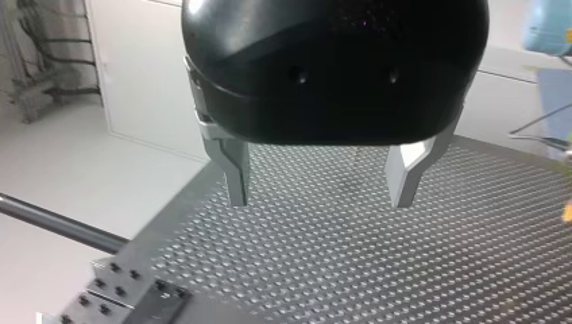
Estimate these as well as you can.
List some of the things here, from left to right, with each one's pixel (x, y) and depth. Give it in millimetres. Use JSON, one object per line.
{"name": "black metal pole", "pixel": [103, 240], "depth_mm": 632}
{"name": "white cabinet", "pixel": [139, 43], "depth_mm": 1859}
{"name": "white cabinet", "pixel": [495, 105], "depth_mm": 1533}

